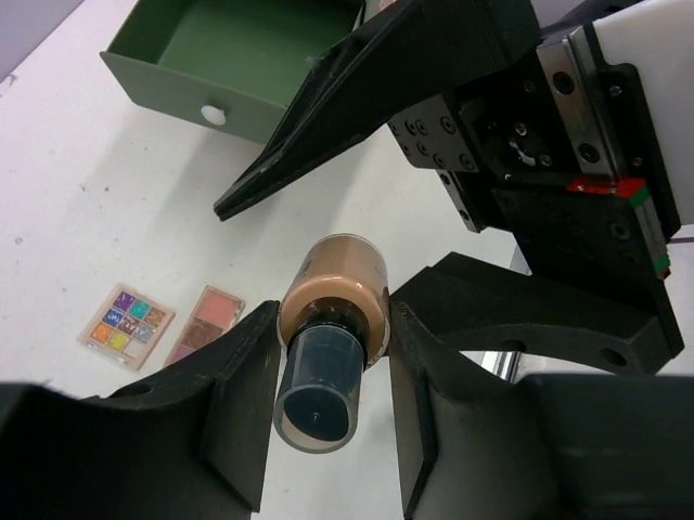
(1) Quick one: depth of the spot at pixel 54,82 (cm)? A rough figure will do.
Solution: The camera is 55 centimeters from the spot at pixel 54,82.
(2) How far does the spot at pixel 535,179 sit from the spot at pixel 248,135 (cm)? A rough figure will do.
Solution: Just about 29 centimeters.
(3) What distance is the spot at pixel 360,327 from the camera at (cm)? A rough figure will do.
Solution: Roughly 12 centimeters.
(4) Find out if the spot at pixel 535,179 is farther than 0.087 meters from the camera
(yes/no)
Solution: Yes
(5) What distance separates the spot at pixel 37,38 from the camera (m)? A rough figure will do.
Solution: About 0.57 meters.
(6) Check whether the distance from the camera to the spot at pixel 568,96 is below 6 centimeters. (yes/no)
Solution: No
